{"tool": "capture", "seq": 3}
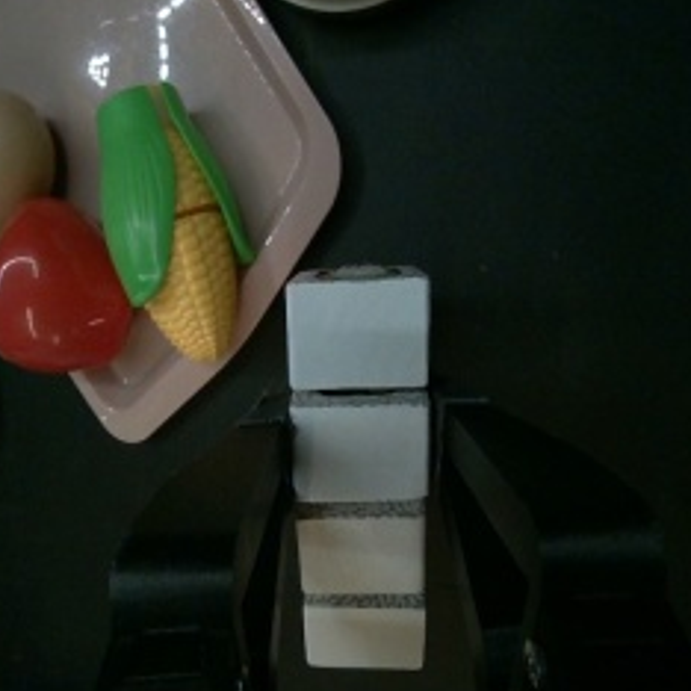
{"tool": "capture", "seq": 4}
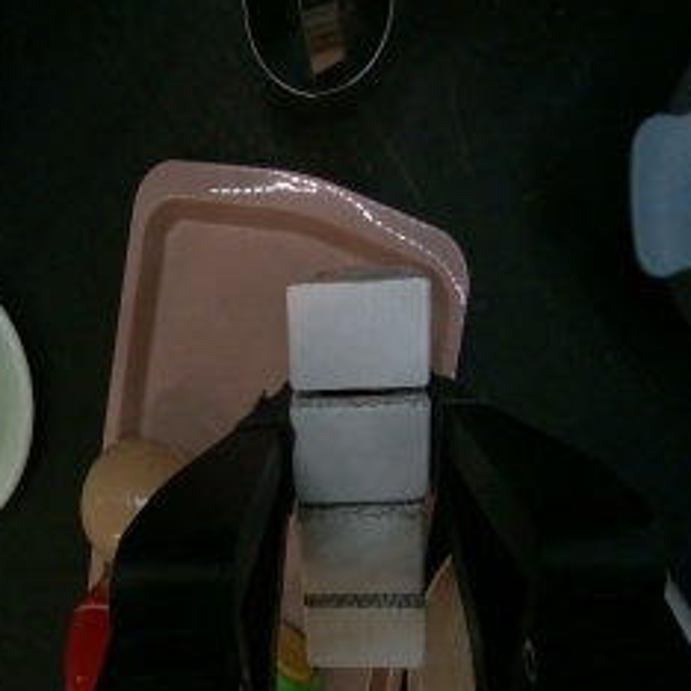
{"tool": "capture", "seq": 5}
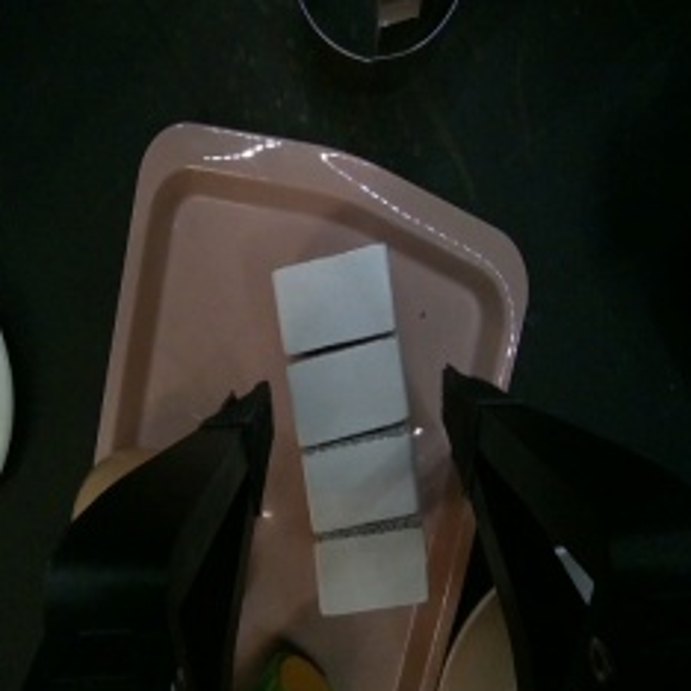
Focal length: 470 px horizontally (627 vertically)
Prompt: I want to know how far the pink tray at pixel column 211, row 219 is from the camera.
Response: Around 176 mm

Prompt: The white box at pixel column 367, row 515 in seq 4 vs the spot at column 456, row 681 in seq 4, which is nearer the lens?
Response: The white box at pixel column 367, row 515 in seq 4

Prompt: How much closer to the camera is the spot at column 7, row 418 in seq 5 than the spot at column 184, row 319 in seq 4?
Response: 35 mm

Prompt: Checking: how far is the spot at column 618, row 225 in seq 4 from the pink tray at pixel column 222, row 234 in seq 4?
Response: Around 173 mm

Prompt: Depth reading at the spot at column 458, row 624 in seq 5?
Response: Around 189 mm

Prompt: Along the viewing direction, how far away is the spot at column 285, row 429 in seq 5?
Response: Around 182 mm

